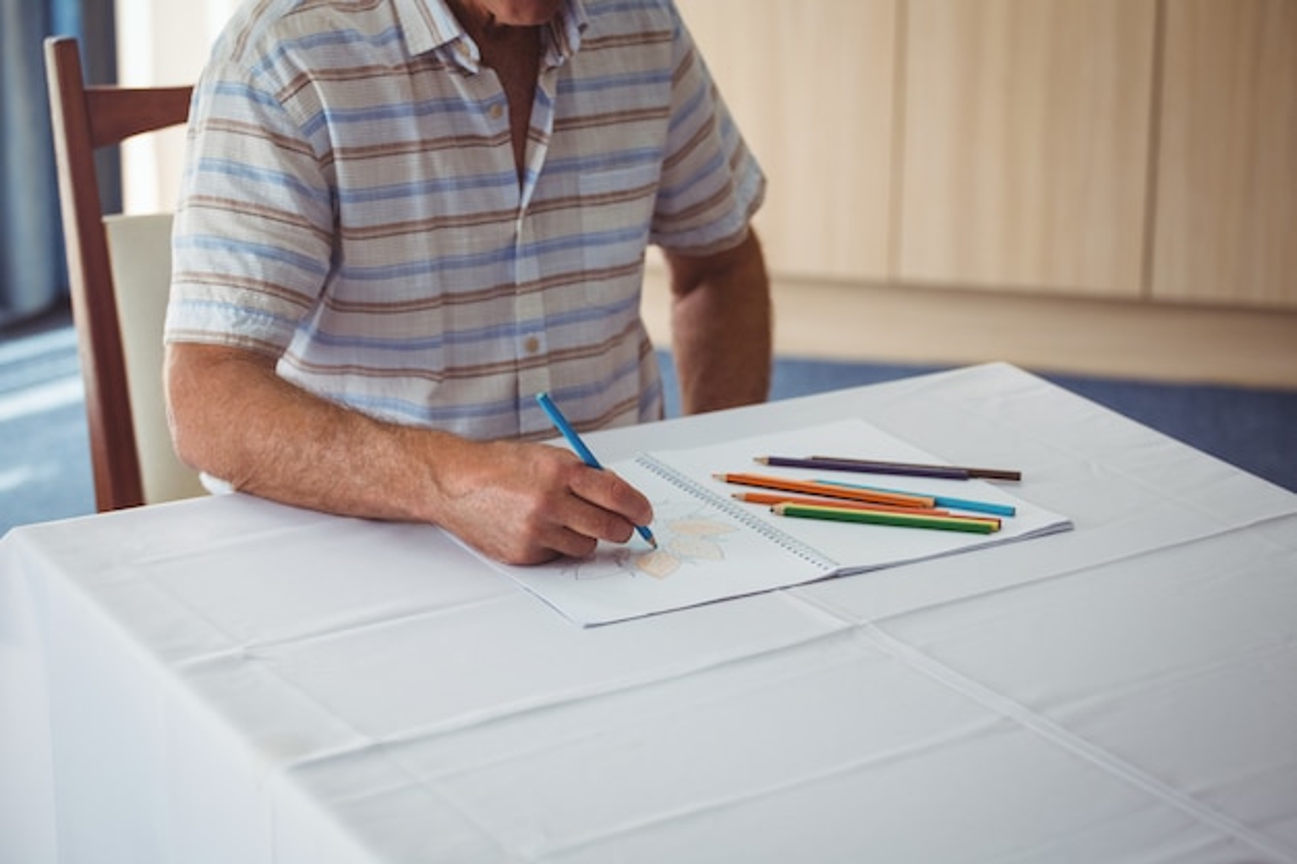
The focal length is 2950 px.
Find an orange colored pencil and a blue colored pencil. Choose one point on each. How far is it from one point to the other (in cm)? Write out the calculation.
Orange colored pencil: at (829, 490), depth ≈ 223.8 cm
Blue colored pencil: at (943, 500), depth ≈ 222.6 cm
Gap in the image plane ≈ 8.6 cm
Depth gap = 223.8 - 222.6 = 1.2 cm
Total distance = √(gap in the image plane² + depth gap²) = √(8.6² + 1.2²) = 8.7 cm
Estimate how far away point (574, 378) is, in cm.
267.8
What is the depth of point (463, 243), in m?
2.559
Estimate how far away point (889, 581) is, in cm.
210.4
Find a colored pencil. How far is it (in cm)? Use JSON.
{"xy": [889, 519], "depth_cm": 219.6}
